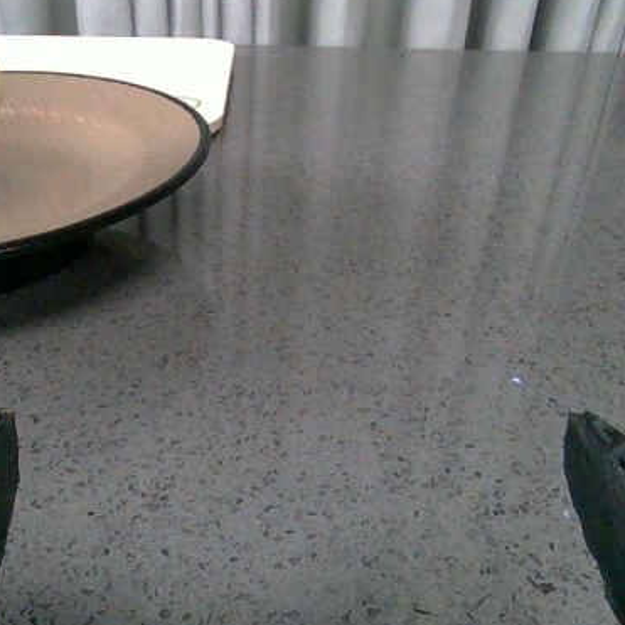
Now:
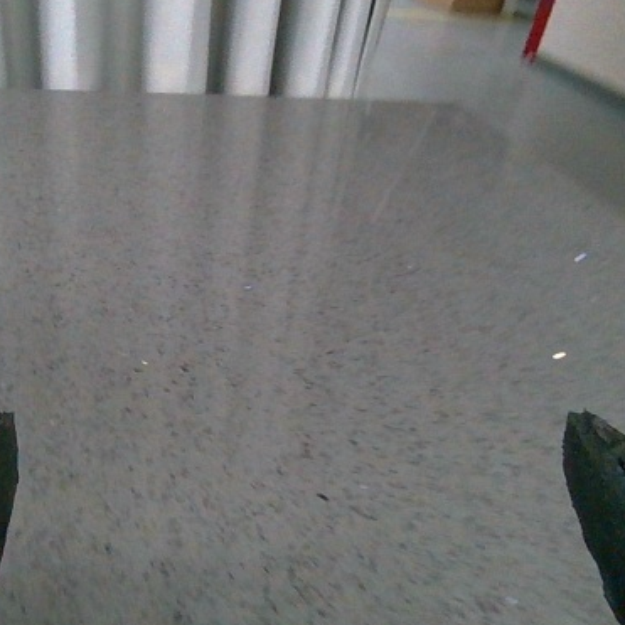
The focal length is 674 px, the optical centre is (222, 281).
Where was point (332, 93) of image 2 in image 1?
[596, 50]
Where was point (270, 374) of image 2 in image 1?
[568, 233]
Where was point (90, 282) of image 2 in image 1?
[386, 166]
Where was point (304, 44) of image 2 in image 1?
[567, 4]
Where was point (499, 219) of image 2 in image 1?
out of view
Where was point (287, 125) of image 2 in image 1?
[549, 77]
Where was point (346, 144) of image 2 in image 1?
[615, 91]
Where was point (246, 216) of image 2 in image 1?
[521, 134]
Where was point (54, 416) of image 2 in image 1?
[377, 240]
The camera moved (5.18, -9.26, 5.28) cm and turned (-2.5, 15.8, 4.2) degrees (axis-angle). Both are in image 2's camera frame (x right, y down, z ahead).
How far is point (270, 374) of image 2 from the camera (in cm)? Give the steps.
Match in image 1: (568, 233)
Lens distortion: small
Corrected for the turn = (568, 233) rotated by (2.5, -15.8, -4.2) degrees = (354, 192)
Shift in y = 192 - 374 = -182 px
Pixels from centre = 192 - 281 = -89 px
Depth = (focal length · move down - pixels from centre · move ahead) / shift = (674 · (-9.26) - (-89) · 5.28) / (-182) = (-6241.24 - (-469.92)) / (-182) = -5771.32 / (-182) = 31.7 cm
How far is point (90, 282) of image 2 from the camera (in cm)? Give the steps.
Match in image 1: (386, 166)
Lens distortion: small
Corrected for the turn = (386, 166) rotated by (2.5, -15.8, -4.2) degrees = (188, 134)
Shift in y = 134 - 282 = -148 px
Pixels from centre = 134 - 281 = -147 px
Depth = (focal length · move down - pixels from centre · move ahead) / shift = (674 · (-9.26) - (-147) · 5.28) / (-148) = (-6241.24 - (-776.16)) / (-148) = -5465.08 / (-148) = 36.9 cm
